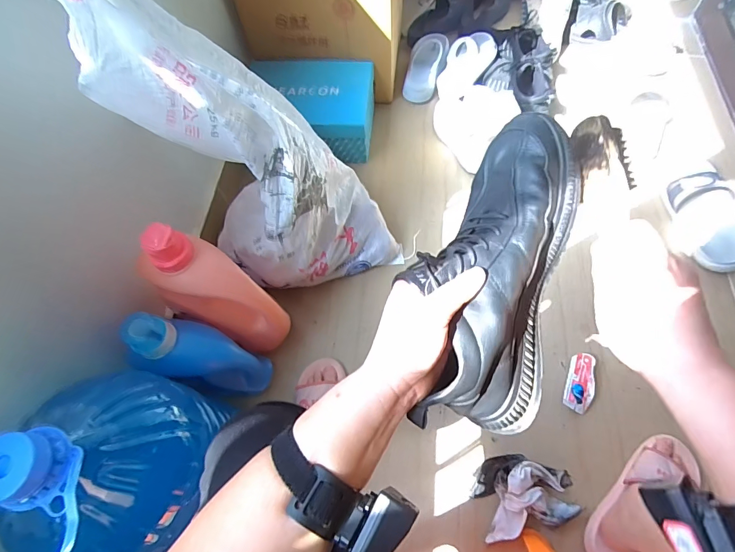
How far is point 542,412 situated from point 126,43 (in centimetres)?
86.0

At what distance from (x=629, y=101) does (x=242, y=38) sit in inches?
43.60

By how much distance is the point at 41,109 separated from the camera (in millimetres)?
485

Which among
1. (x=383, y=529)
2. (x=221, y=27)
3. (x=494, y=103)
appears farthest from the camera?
(x=494, y=103)

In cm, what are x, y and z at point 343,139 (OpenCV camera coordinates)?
(-6.2, -36.0, 104.2)

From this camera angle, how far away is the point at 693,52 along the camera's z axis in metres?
1.207

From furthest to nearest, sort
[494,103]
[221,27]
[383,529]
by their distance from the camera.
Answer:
[494,103]
[221,27]
[383,529]

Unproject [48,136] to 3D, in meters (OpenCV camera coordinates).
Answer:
(-0.402, -0.175, 0.496)

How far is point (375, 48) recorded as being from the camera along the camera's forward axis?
1058 millimetres

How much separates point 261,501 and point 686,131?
1372mm

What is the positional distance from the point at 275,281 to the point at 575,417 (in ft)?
2.161

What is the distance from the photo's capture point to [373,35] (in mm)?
1028

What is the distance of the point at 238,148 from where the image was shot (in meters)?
0.561

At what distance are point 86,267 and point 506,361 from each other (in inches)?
25.32

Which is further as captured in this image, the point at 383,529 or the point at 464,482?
the point at 464,482

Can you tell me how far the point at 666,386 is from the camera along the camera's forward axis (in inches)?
10.12

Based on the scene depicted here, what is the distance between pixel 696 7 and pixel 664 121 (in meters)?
0.499

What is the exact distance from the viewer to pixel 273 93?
2.592 ft

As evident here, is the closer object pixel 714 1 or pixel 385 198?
pixel 385 198

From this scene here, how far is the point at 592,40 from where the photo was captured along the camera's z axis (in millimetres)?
1279

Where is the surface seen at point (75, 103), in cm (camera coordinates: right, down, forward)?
(-41.2, -24.3, 55.7)

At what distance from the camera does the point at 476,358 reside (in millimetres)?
293
